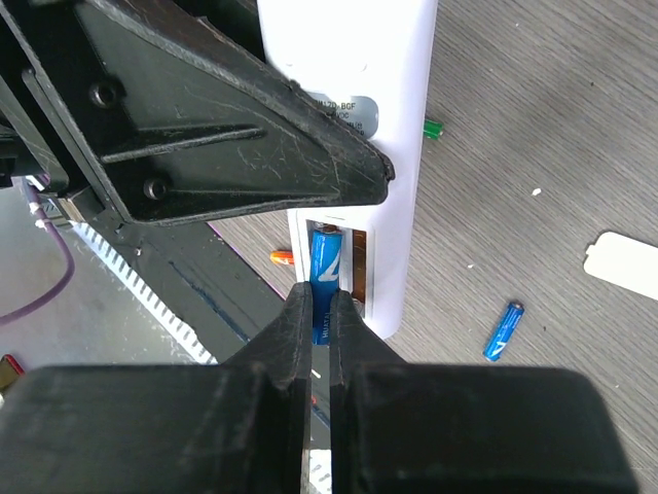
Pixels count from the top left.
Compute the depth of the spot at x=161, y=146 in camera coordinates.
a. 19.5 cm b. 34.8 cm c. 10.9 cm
c

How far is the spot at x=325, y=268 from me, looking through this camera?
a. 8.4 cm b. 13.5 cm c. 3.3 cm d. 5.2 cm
b

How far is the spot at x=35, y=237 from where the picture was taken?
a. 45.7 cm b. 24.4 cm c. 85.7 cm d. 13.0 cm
a

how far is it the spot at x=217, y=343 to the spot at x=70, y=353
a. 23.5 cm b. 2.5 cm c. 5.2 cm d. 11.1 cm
a

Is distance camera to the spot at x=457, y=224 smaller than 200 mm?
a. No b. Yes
a

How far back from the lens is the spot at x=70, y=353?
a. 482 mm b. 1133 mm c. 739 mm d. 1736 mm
a

